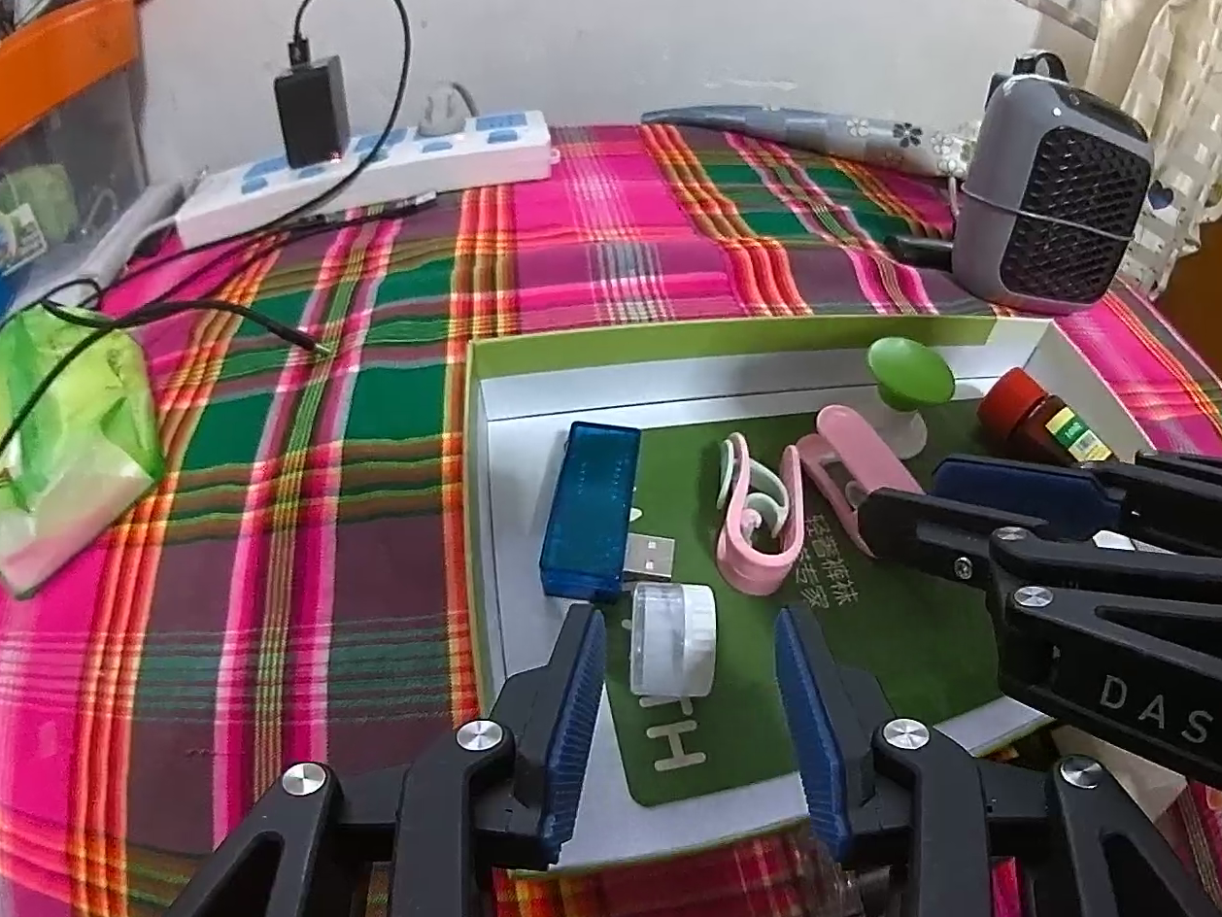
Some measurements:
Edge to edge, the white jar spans 19 millimetres.
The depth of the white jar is 127 millimetres.
